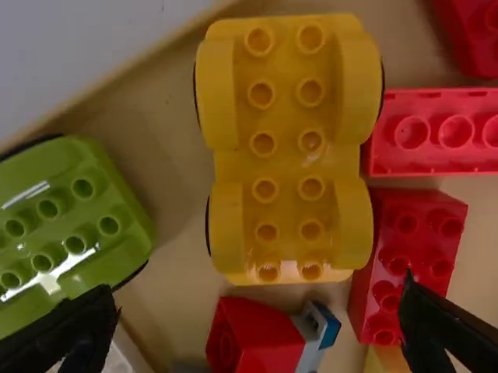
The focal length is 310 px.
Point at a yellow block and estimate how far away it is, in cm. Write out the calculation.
Location: (289, 85)
Edge pixels: (285, 17), (298, 282)
Size in pixels = sqrt((298 - 285)^2 + (282 - 17)^2) = 265 px
Actual size: about 9.4 cm
Depth = focal length * actual size / size in pixels = 310 * 9.4 / 265 = 11.0 cm
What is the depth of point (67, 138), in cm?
11.0
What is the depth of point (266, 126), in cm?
10.3
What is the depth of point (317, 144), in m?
0.10
